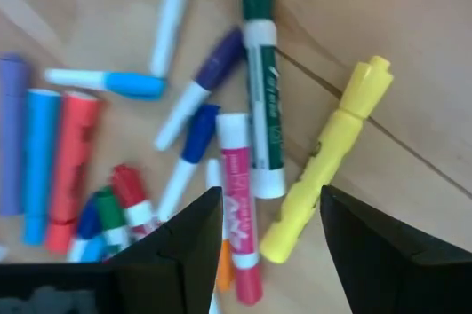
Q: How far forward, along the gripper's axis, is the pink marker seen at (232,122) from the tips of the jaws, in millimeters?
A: 57 millimeters
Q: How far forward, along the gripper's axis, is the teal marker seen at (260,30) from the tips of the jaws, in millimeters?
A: 62 millimeters
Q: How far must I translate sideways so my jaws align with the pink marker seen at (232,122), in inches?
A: left 0.8 inches
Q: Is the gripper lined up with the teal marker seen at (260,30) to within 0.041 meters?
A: no
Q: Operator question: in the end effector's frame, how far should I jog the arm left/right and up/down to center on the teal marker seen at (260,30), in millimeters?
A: left 5 millimeters; up 62 millimeters
